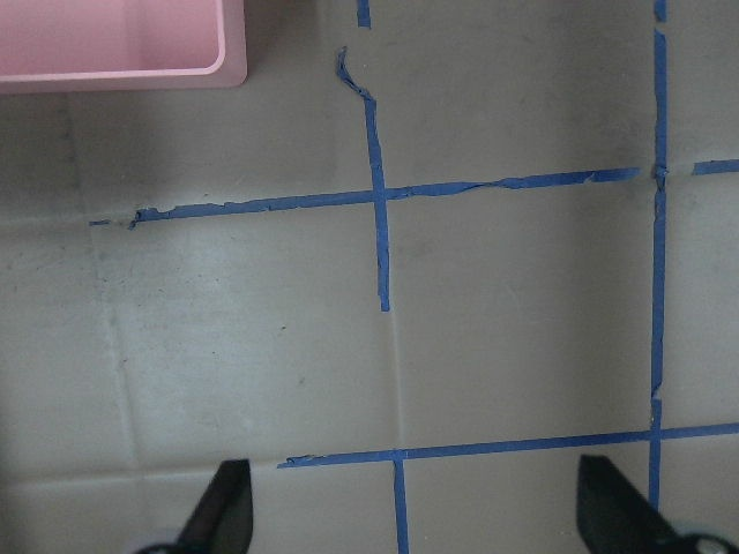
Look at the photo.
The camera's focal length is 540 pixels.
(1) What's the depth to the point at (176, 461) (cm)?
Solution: 50.4
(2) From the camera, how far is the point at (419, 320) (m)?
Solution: 0.478
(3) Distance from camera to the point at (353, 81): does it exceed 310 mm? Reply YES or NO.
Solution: YES
